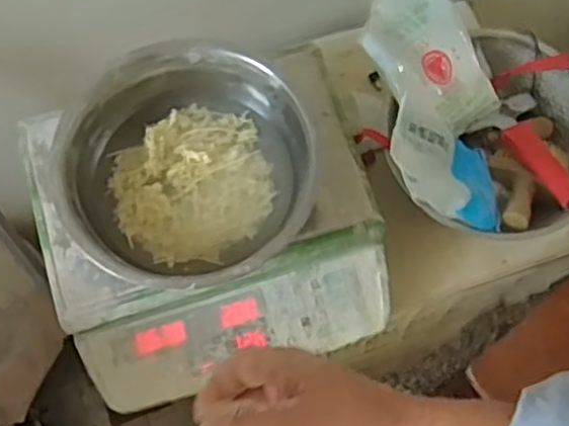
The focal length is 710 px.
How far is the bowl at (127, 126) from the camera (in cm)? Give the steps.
Edge pixels: (52, 165), (317, 165)
Actual span ≈ 25.6 cm
Span in the image = 317 − 52 = 265 px
Distance from the camera = focal length × actual span / span in the image = 710 × 25.6 / 265 = 68.6 cm
